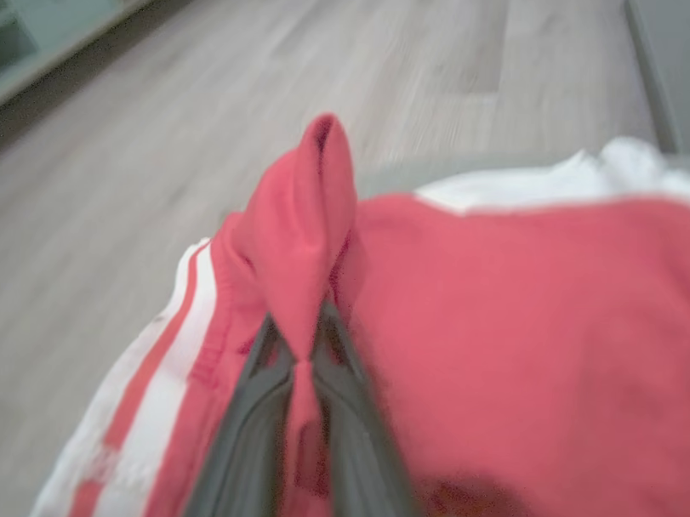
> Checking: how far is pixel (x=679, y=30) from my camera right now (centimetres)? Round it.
66
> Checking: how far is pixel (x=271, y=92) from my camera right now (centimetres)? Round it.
121
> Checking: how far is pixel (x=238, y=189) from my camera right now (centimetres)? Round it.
92
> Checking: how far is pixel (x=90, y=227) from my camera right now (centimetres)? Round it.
92
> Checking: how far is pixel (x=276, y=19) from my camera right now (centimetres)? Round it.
165
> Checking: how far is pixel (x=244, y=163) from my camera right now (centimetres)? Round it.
98
